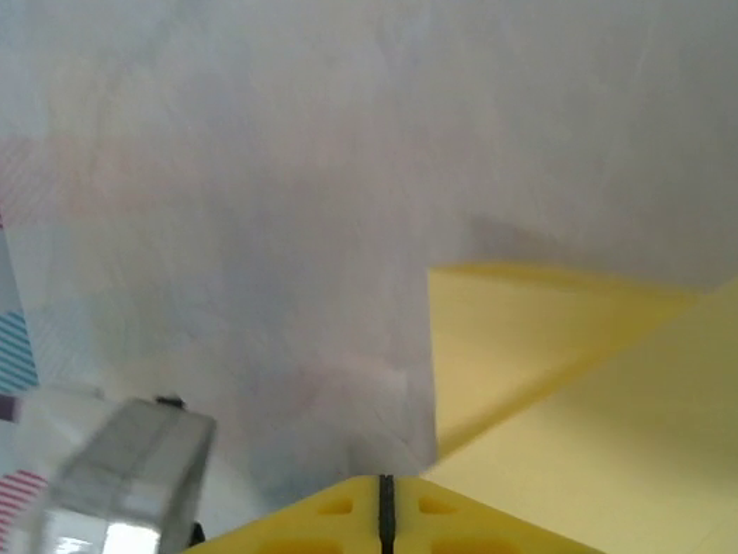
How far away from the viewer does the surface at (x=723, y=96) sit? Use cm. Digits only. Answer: 8.6
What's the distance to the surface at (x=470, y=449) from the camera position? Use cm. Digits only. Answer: 13.4
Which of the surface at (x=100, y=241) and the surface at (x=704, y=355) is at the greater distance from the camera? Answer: surface at (x=100, y=241)
